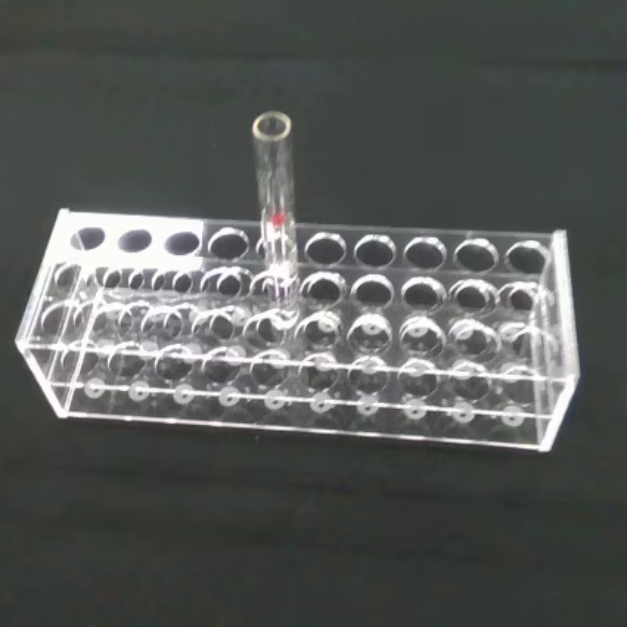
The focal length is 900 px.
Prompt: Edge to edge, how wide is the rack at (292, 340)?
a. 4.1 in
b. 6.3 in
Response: a

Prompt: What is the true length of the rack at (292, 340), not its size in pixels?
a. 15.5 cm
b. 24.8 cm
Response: b

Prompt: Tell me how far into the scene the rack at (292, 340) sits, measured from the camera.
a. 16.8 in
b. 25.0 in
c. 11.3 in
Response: a

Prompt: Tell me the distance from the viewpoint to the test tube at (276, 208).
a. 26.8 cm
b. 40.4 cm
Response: b

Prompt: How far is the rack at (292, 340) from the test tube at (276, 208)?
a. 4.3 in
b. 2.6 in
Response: b

